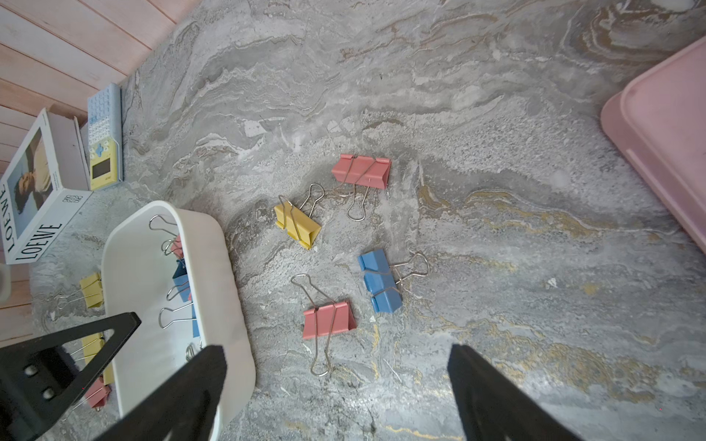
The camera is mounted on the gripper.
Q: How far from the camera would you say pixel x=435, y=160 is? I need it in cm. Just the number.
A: 22.1
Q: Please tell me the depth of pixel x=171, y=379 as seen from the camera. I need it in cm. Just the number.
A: 7.4
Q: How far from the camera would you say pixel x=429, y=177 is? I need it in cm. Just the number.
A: 22.3
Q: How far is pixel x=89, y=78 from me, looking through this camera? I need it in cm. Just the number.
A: 44.9
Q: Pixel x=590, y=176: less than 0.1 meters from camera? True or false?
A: False
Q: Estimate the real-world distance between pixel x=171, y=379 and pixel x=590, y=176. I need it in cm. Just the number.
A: 26.5
